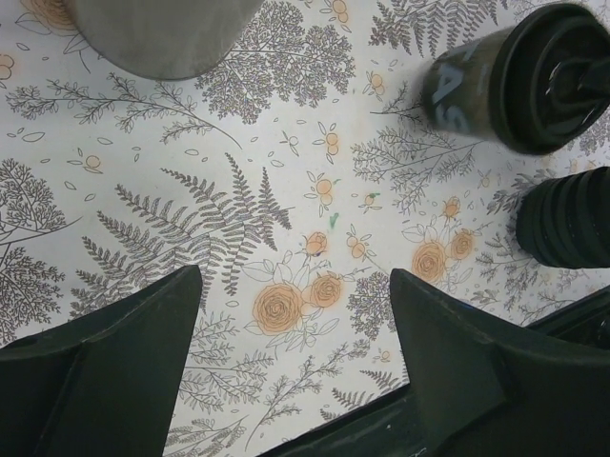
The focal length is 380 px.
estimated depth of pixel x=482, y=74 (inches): 9.1
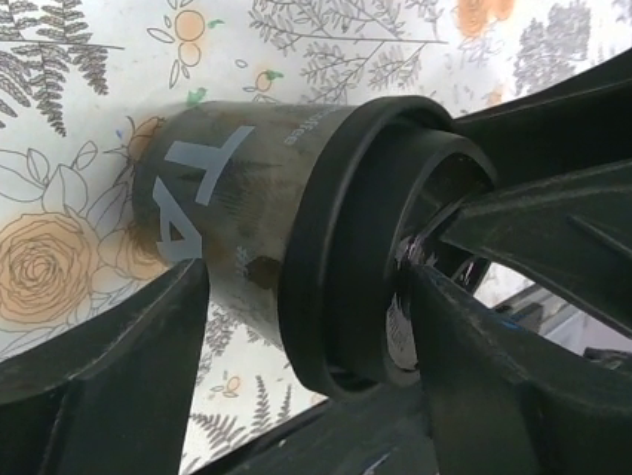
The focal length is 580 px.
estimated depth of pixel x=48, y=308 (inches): 7.7
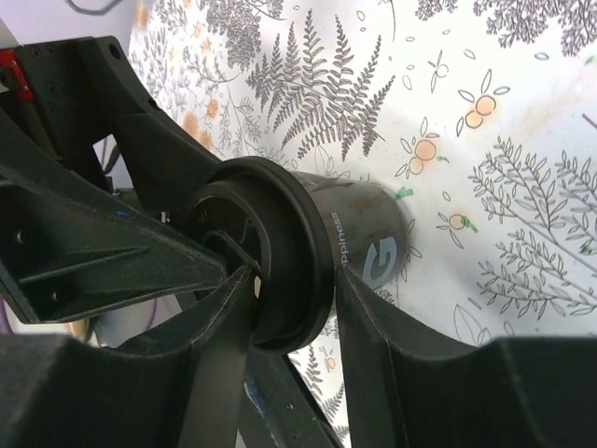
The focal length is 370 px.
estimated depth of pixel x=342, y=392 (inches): 10.3
